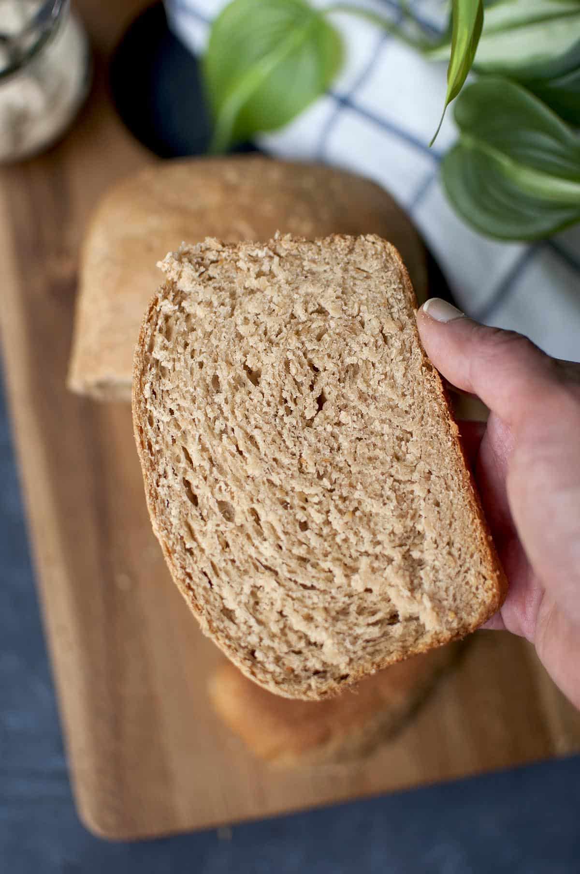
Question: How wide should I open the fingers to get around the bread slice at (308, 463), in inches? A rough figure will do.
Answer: Roughly 3 inches.

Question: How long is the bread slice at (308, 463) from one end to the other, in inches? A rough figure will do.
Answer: Roughly 5 inches.

